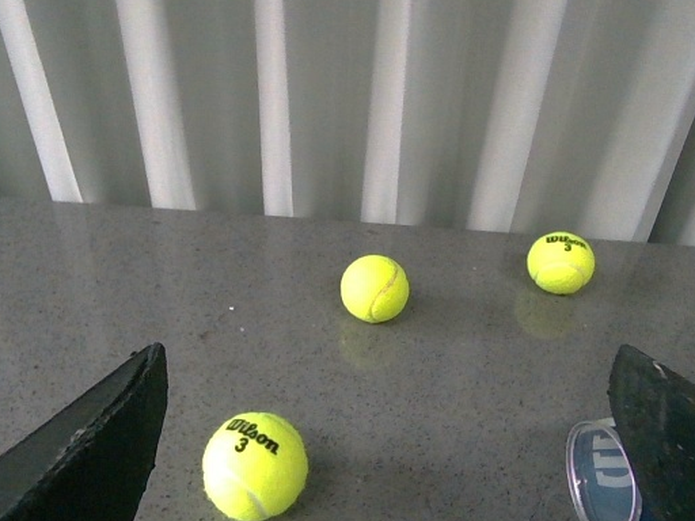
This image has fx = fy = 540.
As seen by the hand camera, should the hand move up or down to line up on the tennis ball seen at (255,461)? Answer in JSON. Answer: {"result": "down"}
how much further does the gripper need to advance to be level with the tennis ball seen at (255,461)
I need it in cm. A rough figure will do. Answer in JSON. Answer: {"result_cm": 15}
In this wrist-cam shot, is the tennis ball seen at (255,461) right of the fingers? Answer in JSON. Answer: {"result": false}
